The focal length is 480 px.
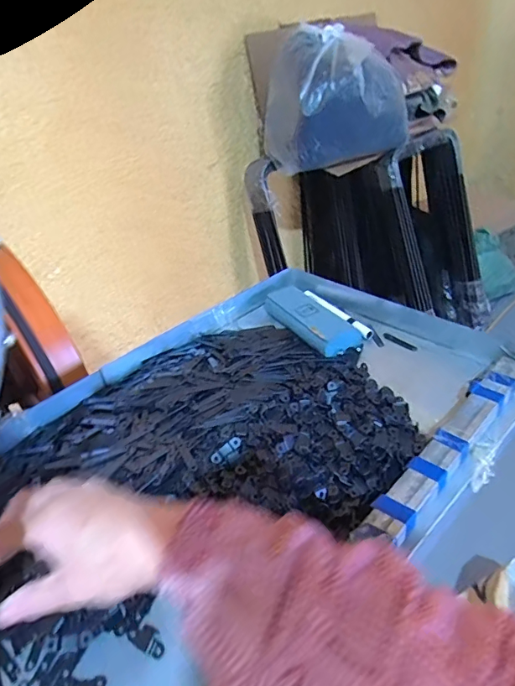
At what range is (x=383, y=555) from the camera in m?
0.304

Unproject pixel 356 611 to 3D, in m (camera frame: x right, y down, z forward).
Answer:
(0.057, 0.154, 0.274)

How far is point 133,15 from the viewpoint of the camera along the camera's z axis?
1.146 meters

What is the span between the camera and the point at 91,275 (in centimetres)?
133.5

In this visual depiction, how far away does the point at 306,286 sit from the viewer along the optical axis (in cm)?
74.9

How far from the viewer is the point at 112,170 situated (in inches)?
49.57

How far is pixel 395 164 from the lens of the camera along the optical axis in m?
1.418

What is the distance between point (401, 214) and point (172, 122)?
73.1 cm

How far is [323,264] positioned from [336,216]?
0.714 feet

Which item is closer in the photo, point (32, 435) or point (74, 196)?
point (32, 435)

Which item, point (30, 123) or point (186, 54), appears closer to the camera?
point (30, 123)

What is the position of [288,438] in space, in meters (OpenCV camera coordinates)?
(0.032, 0.098, 0.492)

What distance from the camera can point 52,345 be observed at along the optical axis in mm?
596

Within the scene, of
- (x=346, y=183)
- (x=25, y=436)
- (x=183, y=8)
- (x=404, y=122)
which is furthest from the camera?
(x=346, y=183)

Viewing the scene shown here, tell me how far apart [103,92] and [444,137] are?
3.366ft

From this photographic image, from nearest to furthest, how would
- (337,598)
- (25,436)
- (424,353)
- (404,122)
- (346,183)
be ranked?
(337,598)
(25,436)
(424,353)
(404,122)
(346,183)

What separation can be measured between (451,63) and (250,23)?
0.669m

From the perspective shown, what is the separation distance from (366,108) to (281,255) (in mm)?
491

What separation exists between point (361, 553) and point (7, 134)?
115.7 cm

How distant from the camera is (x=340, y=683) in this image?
26.0 cm

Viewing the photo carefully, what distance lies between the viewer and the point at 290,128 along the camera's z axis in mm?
1266

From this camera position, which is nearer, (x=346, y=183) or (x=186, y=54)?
(x=186, y=54)

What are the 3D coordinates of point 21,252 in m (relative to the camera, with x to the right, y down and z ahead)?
(-0.586, -0.226, 1.186)
